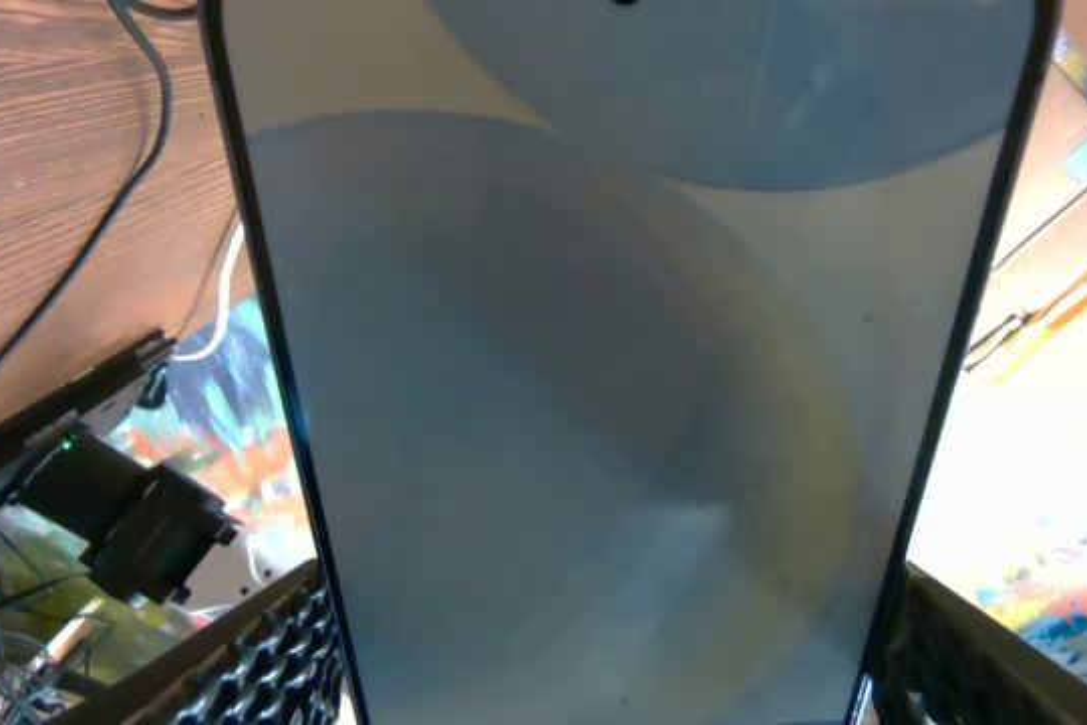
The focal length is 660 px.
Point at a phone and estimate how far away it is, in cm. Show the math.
Pixel: (625, 363)
Endpoints: (276, 362), (961, 362)
Size in the image = 961 - 276 = 685 px
True size: about 7.6 cm
Depth = focal length * true size / size in the image = 660 * 7.6 / 685 = 7.3 cm
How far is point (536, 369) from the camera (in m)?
0.07
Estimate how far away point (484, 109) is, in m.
0.06
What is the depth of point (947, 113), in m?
0.06
